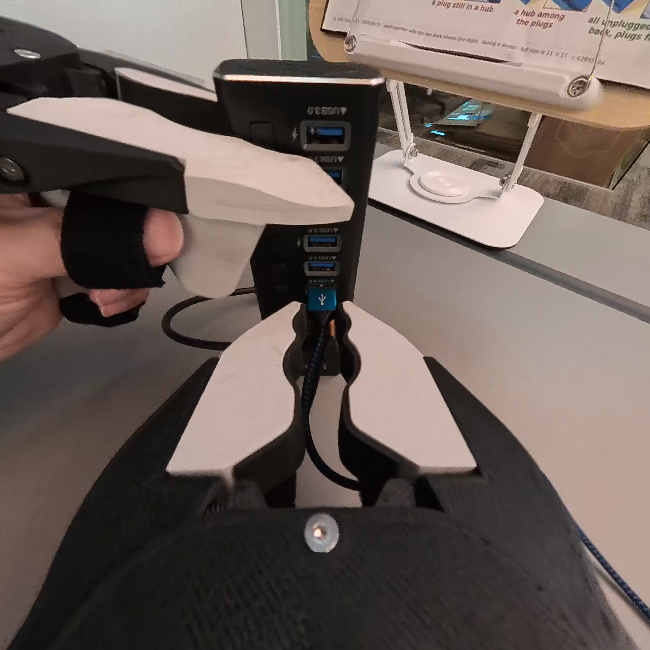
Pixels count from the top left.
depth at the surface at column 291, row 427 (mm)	73
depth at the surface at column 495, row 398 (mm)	205
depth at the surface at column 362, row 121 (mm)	93
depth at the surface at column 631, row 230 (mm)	348
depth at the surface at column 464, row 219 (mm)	342
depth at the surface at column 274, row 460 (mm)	69
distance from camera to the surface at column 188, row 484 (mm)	62
